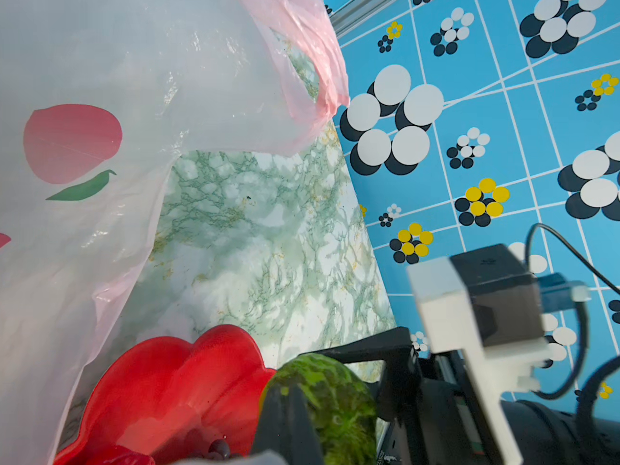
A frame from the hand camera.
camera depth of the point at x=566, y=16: 56.2 centimetres
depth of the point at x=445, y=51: 64.5 centimetres
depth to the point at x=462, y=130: 66.7 centimetres
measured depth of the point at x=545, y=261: 66.1 centimetres
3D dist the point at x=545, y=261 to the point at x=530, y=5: 43.3 centimetres
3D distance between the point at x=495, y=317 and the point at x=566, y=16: 66.2 centimetres
